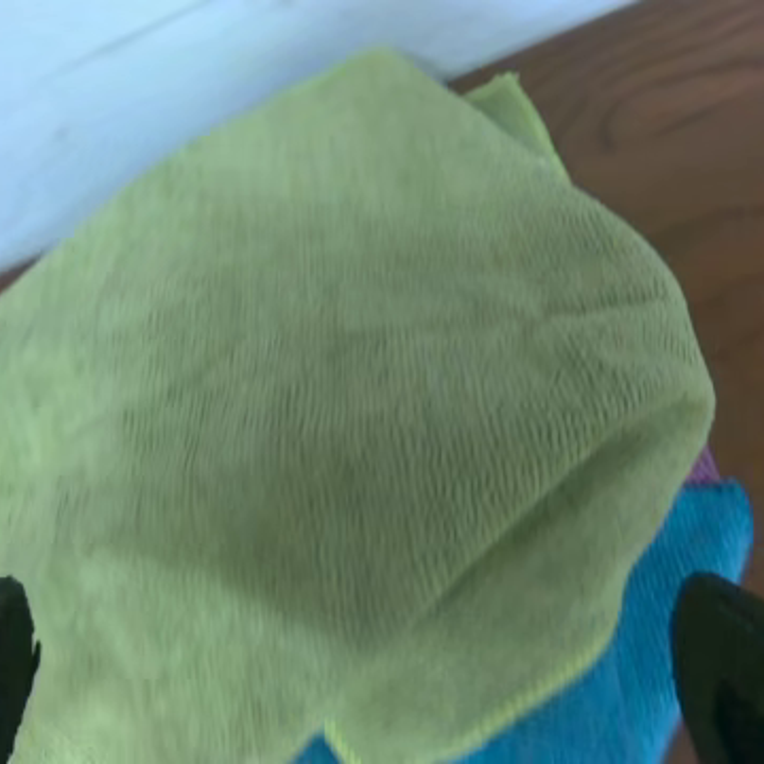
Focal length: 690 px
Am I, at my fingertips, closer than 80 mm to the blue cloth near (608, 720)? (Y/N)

N.

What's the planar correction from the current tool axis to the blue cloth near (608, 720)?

Right by 65 mm / down by 73 mm.

